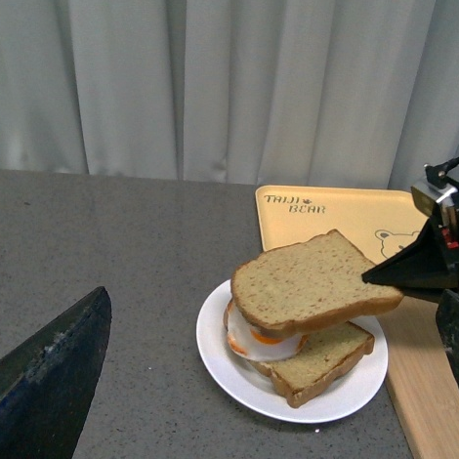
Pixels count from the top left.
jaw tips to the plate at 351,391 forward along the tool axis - 15.7 cm
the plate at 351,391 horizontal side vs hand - right
